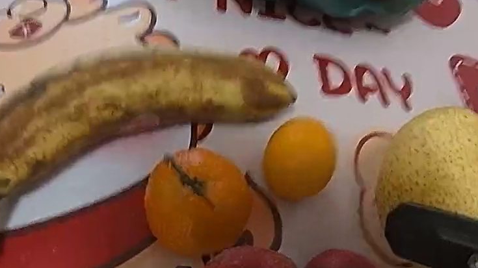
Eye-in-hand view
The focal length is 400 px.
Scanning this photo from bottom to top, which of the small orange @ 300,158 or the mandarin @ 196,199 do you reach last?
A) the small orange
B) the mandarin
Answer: A
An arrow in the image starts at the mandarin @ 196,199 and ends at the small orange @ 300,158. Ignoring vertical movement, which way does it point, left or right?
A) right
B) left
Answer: A
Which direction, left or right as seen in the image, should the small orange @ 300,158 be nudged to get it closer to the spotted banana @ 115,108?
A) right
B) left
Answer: B
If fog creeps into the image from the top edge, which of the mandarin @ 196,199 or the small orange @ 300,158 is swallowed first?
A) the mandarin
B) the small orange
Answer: B
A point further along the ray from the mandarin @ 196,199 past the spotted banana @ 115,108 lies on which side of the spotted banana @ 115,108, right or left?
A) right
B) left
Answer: B
